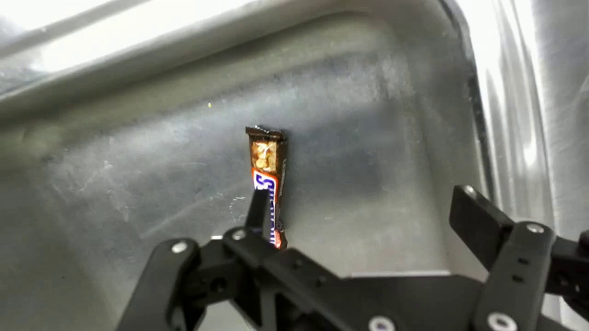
How far is the snack bar at (266,158) from me, looking through this camera (cm)? No need to be exact. Say it as you would aloud.
Answer: Twenty-nine centimetres
Check whether the distance from the camera to the surface at (238,109) exceeds 20 centimetres. Reply YES or NO.
Answer: YES
Distance of the surface at (481,176) relative to the snack bar at (266,158) (cm)? No need to be exact. Say it as you would aloud.
Answer: Seventeen centimetres
Checking: how far is the surface at (481,176) from my camera right now (cm)? No need to be exact. Say it as you would aloud.
Answer: Eighteen centimetres
How far does the camera sit from the surface at (554,116) (cm)? No need to be exact. Say it as you would aloud.
Answer: Sixteen centimetres
Is it the case that the surface at (200,22) lies farther from the camera than the surface at (205,183)? Reply YES or NO.
Answer: NO
How far away from the viewer does the surface at (493,164) sit (cm)? No need to be exact. Say it as you would aloud.
Answer: Seventeen centimetres
